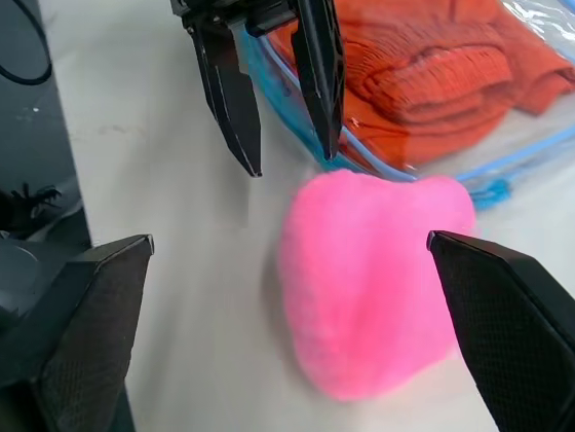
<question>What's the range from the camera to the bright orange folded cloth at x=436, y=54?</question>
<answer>26.3 centimetres</answer>
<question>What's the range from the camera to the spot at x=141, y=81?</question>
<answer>29.9 centimetres</answer>
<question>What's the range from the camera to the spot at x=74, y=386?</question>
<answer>6.1 centimetres</answer>
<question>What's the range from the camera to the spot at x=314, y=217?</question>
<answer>17.0 centimetres</answer>
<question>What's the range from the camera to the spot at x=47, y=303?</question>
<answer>6.5 centimetres</answer>
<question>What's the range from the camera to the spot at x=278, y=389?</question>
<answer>20.4 centimetres</answer>
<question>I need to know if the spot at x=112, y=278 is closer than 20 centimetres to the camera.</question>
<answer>yes</answer>
